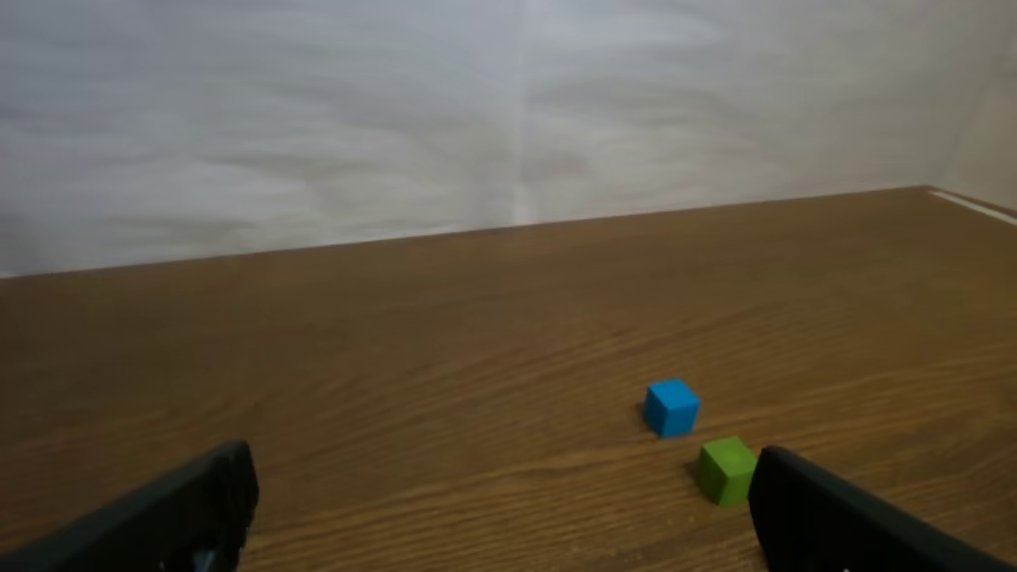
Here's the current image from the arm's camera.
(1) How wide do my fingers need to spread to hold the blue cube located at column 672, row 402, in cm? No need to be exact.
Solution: 3 cm
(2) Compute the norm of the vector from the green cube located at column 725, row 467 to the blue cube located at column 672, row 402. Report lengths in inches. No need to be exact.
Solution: 2 in
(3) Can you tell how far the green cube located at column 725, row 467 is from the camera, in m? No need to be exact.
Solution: 0.31 m
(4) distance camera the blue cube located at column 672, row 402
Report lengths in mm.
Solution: 350 mm
